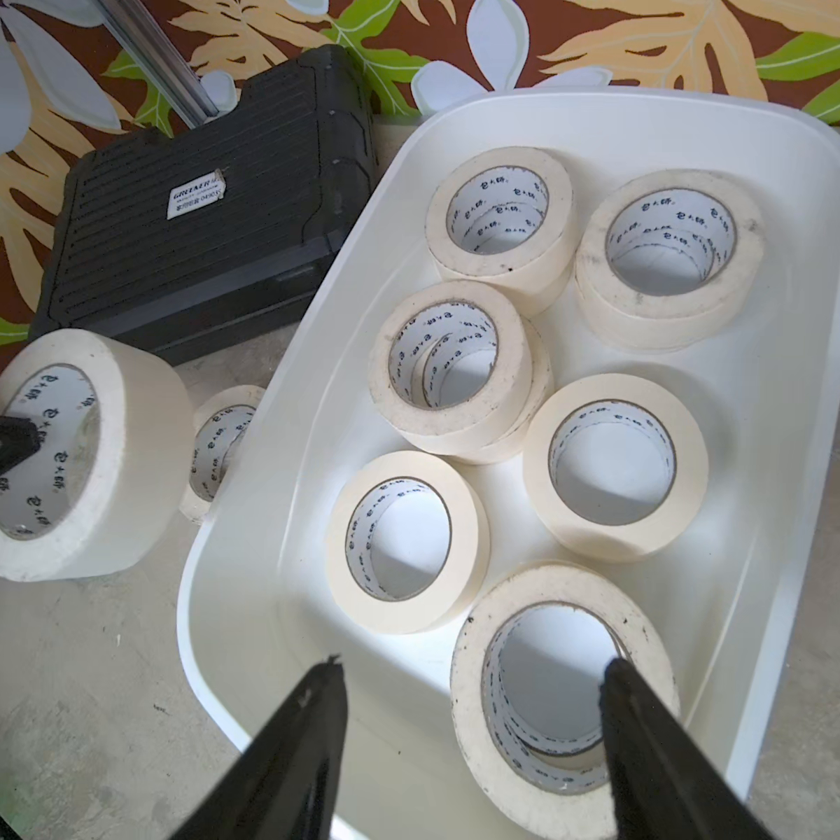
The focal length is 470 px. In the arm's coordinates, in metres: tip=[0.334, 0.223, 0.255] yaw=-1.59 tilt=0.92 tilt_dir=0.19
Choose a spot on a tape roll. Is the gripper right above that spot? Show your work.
Tape roll: at (74, 514)
Going straight down, the gripper lands at: (564, 663)
Error right in the image ≈ -0.202 m
Error up in the image ≈ 0.056 m
Image right, in the arm's axes = (cos(yaw), sin(yaw)) = (cos(-1.59), sin(-1.59)) = (-0.019, -1.000)
Image up, in the arm's axes = (-sin(yaw), cos(yaw)) = (1.000, -0.019)
Move = error right × image right + error up × image up = -0.202 × (-0.019, -1.000) + 0.056 × (1.000, -0.019) = (0.060, 0.201) m
New position = tip + move = (0.334, 0.223) + (0.060, 0.201) = (0.394, 0.424) m
Length of the move = √(0.060² + 0.201²) = 0.210 m
Lined up (within 0.02 m)? 0.210 ≥ 0.02, so no
